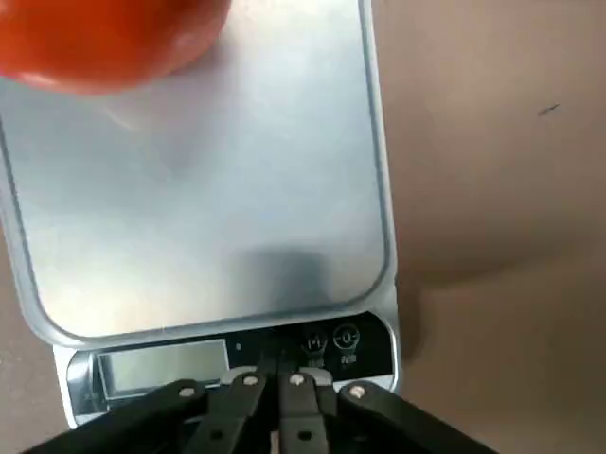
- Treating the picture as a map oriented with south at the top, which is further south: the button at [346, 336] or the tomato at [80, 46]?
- the tomato
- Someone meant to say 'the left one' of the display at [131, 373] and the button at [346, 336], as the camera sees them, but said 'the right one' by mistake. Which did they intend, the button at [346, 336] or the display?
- the display
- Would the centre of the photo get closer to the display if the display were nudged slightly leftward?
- no
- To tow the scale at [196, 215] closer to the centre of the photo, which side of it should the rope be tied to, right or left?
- right
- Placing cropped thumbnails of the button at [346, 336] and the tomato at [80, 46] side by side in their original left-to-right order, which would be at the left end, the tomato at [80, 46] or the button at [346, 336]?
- the tomato
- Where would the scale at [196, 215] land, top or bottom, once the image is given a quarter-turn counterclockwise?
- bottom
